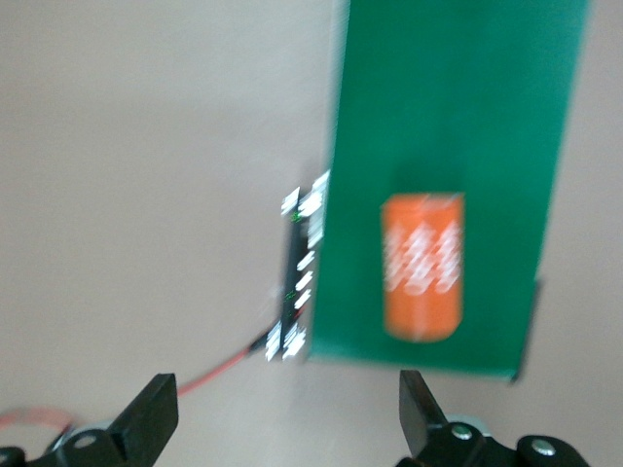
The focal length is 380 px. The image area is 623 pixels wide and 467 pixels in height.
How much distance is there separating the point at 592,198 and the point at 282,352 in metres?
0.278

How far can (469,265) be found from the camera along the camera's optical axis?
0.826 ft

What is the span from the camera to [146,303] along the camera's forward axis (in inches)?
13.70

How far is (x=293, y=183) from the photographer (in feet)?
1.055

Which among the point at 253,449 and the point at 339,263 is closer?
the point at 339,263

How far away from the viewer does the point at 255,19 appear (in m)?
0.303

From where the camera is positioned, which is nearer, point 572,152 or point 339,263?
point 339,263

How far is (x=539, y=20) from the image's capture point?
221mm

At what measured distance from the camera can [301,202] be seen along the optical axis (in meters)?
0.287

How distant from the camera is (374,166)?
24.7cm

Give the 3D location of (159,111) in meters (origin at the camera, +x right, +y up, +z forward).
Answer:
(-0.132, 0.108, 0.320)

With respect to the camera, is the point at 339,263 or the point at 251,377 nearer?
the point at 339,263

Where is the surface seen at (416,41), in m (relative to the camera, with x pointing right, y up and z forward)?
(0.063, 0.121, 0.231)

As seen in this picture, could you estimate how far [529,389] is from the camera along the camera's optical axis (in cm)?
33.6

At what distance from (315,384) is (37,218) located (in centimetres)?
29.8

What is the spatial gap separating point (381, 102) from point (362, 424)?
0.935 ft

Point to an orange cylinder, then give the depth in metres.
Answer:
(421, 265), 0.229 metres

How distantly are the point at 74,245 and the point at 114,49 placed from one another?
17.7cm
